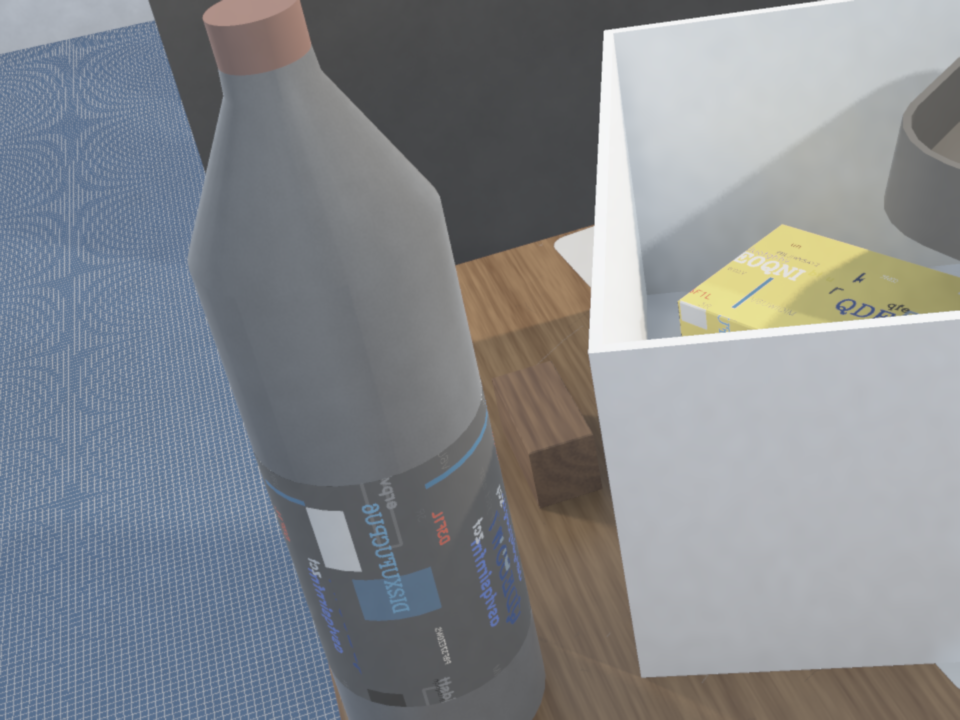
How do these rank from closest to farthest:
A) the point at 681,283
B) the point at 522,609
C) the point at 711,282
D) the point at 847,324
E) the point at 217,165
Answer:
the point at 217,165 → the point at 847,324 → the point at 522,609 → the point at 711,282 → the point at 681,283

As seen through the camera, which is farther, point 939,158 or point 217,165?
point 939,158

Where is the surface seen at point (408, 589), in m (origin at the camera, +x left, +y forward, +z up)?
(0.026, 0.488, -0.084)

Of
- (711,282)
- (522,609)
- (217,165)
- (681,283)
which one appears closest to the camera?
(217,165)

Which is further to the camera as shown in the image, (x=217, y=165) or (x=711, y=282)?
(x=711, y=282)

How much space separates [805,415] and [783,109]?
296 millimetres

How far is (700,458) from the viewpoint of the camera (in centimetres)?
49.5

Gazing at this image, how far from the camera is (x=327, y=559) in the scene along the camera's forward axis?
0.485 metres

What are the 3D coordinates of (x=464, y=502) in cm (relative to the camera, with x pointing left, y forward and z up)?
(0.6, 48.3, -5.2)

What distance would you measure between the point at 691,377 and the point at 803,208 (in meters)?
0.320

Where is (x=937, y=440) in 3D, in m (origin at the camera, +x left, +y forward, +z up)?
(-0.165, 0.480, -0.029)

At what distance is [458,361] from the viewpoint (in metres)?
0.462

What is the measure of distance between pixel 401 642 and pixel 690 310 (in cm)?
25.4

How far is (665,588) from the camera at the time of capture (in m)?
0.535

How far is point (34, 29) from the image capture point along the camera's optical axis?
381.9 cm

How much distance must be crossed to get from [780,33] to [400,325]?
14.28 inches

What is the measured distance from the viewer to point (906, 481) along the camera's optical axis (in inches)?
19.36

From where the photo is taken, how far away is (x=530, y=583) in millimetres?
625

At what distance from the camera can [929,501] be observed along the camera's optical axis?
49.6 cm

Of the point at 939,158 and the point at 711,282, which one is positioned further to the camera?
the point at 711,282

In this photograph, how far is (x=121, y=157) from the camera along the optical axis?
3.065 m

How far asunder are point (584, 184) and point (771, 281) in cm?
53.1

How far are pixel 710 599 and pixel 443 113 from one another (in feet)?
2.198
